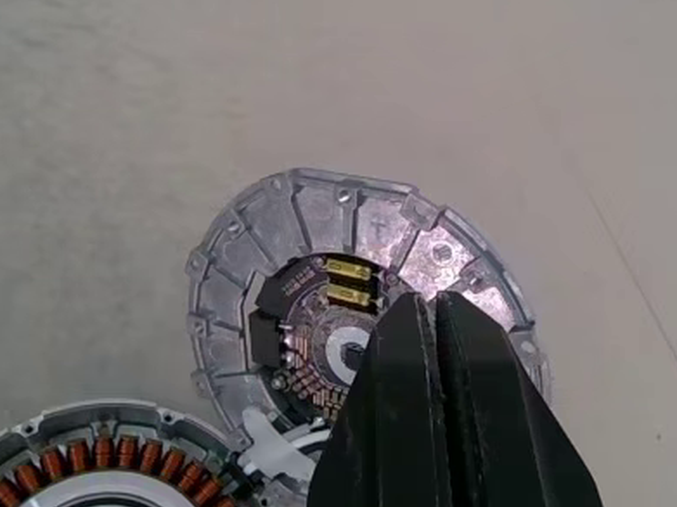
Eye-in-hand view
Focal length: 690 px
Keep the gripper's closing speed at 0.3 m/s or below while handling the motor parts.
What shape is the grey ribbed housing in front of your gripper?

It is roughly round, like a shallow disc.

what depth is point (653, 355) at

Around 26.7 centimeters

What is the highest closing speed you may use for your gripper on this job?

The highest closing speed I may use is 0.3 m/s.

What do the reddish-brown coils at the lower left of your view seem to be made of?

Copper wire

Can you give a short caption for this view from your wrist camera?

Black gripper over opened motor parts

